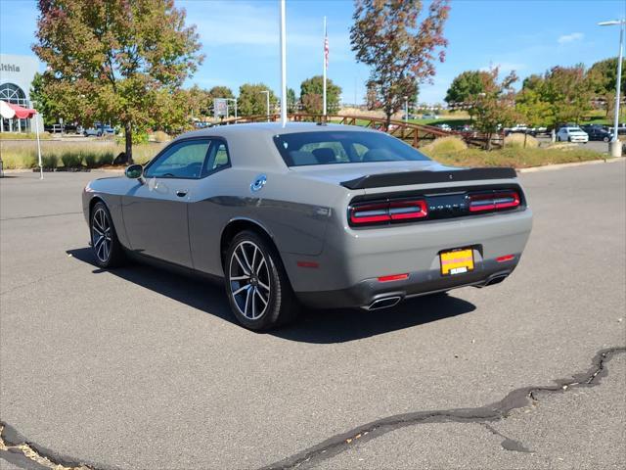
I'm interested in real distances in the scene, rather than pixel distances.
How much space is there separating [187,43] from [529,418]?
84.2 ft

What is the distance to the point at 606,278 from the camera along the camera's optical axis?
252 inches

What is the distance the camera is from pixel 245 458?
2.87 metres

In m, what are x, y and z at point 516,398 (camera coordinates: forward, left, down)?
(3.48, -1.13, 0.90)

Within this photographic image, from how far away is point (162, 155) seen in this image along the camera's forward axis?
19.6 ft

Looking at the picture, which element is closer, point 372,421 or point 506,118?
point 372,421

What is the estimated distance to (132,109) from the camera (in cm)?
2512

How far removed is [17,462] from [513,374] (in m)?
2.76

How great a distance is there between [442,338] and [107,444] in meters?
2.45

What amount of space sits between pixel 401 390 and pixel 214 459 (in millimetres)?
1215

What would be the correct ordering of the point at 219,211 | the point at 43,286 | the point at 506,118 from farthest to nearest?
the point at 506,118
the point at 43,286
the point at 219,211

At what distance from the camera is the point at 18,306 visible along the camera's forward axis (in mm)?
5484

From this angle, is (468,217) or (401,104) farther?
(401,104)

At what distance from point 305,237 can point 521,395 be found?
5.31 ft

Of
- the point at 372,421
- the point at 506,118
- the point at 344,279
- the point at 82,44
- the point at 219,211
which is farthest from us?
the point at 506,118

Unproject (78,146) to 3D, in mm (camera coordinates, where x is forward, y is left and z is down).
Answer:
(32906, 12287, -4643)

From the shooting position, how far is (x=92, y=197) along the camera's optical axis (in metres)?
7.00

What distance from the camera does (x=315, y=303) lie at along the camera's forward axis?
4.28 metres

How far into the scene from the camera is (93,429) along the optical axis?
3.19 m

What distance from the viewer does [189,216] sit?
17.2 ft

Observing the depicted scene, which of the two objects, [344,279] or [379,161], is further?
[379,161]

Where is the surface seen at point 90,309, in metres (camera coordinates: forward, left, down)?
(5.36, 1.90, 0.64)

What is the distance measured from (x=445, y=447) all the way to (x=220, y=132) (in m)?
3.34
